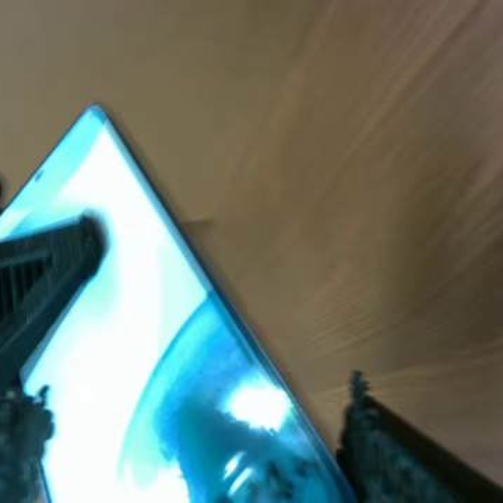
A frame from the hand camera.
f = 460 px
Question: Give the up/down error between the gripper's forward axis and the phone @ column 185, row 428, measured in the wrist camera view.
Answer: down: 1.1cm

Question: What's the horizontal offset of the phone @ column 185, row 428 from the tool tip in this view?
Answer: left: 0.3cm

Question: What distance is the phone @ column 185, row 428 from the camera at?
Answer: about 10.6cm

